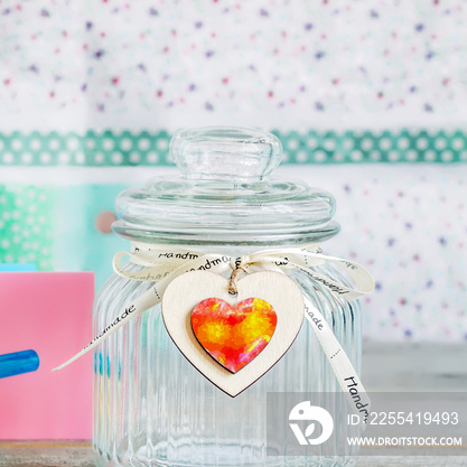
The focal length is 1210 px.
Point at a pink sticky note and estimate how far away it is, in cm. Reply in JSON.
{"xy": [18, 328], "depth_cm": 59.5}
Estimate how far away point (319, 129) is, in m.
0.743
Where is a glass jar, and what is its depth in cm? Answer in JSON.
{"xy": [153, 370], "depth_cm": 52.3}
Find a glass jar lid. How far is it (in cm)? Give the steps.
Position in the image: (225, 196)
Opposite edges: (120, 194), (333, 198)
Apparent size = √((333 − 120)² + (198 − 194)²) = 213 px
Physical size ≈ 9.2 cm
Distance = focal length × physical size / apparent size = 1210 × 9.2 / 213 = 52.3 cm
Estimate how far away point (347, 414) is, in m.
0.533
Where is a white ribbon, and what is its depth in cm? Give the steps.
Position in the image: (255, 261)
Opposite edges: (114, 268), (367, 292)
Apparent size = √((367 − 114)² + (292 − 268)²) = 254 px
Physical size ≈ 10.8 cm
Distance = focal length × physical size / apparent size = 1210 × 10.8 / 254 = 51.4 cm
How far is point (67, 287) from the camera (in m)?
0.592
